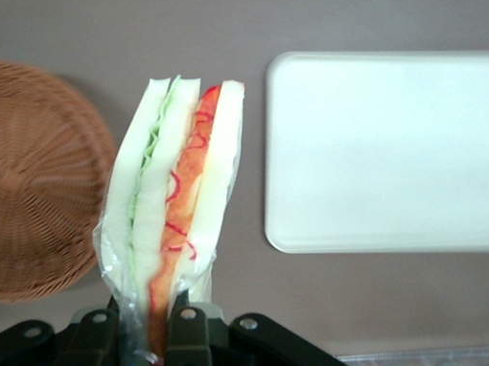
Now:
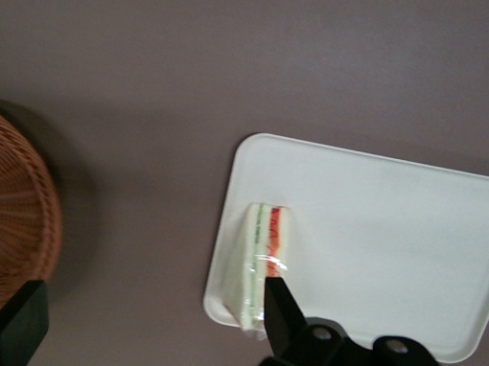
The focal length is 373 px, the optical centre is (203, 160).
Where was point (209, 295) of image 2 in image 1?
[270, 224]
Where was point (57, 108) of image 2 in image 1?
[94, 69]
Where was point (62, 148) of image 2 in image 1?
[105, 107]
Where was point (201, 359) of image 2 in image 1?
[274, 296]
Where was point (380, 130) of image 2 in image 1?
[393, 31]
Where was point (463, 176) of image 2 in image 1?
[479, 58]
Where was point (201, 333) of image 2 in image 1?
[269, 268]
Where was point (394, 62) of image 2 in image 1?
out of view
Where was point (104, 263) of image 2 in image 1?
hidden
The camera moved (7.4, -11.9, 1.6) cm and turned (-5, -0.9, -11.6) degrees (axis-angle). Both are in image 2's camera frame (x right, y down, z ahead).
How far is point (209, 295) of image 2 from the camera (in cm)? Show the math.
Match in image 1: (270, 224)
Lens distortion: small
Without the rotation = (270, 224) rotated by (5, 0.9, 11.6) degrees = (264, 204)
Disparity in y = 204 - 295 = -91 px
Pixels from centre = 204 - 160 = 44 px
Depth = (focal length * move down - pixels from centre * move ahead) / disparity = (373 * (-11.9) - 44 * 1.6) / (-91) = (-4438.7 - 70.4) / (-91) = -4509.1 / (-91) = 49.6 cm
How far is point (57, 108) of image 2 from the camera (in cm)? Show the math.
Match in image 1: (94, 69)
Lens distortion: small
Without the rotation = (94, 69) rotated by (5, 0.9, 11.6) degrees = (122, 14)
Disparity in y = 14 - 108 = -94 px
Pixels from centre = 14 - 160 = -146 px
Depth = (focal length * move down - pixels from centre * move ahead) / disparity = (373 * (-11.9) - (-146) * 1.6) / (-94) = (-4438.7 - (-233.6)) / (-94) = -4205.1 / (-94) = 44.7 cm
